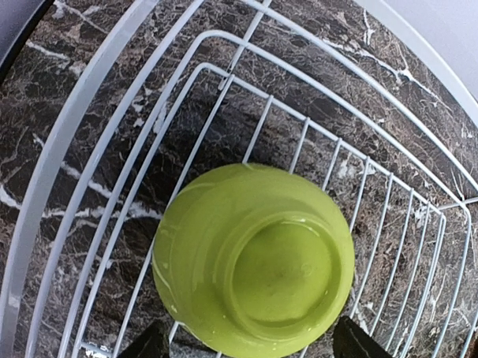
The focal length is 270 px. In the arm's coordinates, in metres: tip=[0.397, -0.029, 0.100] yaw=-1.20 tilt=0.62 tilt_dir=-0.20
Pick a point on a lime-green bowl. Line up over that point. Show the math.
Lime-green bowl: at (253, 258)
Spot straight below the gripper: (246, 327)
Gap right in the picture ≈ 0.005 m
Gap up in the picture ≈ 0.028 m
Picture right, in the arm's axes = (cos(yaw), sin(yaw)) = (cos(-1.20), sin(-1.20)) = (0.362, -0.932)
Picture up, in the arm's axes = (-sin(yaw), cos(yaw)) = (0.932, 0.362)
Move = gap right × picture right + gap up × picture up = 0.005 × (0.362, -0.932) + 0.028 × (0.932, 0.362) = (0.028, 0.005) m
New position = tip + move = (0.397, -0.029) + (0.028, 0.005) = (0.425, -0.024) m
Length of the move = √(0.028² + 0.005²) = 0.028 m
Lined up already (within 0.02 m)? 0.028 ≥ 0.02, so no
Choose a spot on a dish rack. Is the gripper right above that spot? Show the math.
Dish rack: at (408, 208)
Spot straight below the gripper: (246, 327)
Gap right in the picture ≈ 0.201 m
Gap up in the picture ≈ 0.045 m
Picture right, in the arm's axes = (cos(yaw), sin(yaw)) = (cos(-1.20), sin(-1.20)) = (0.362, -0.932)
Picture up, in the arm's axes = (-sin(yaw), cos(yaw)) = (0.932, 0.362)
Move = gap right × picture right + gap up × picture up = 0.201 × (0.362, -0.932) + 0.045 × (0.932, 0.362) = (0.115, -0.171) m
New position = tip + move = (0.397, -0.029) + (0.115, -0.171) = (0.512, -0.200) m
Length of the move = √(0.115² + (-0.171)²) = 0.206 m
Lined up (within 0.02 m)? 0.206 ≥ 0.02, so no
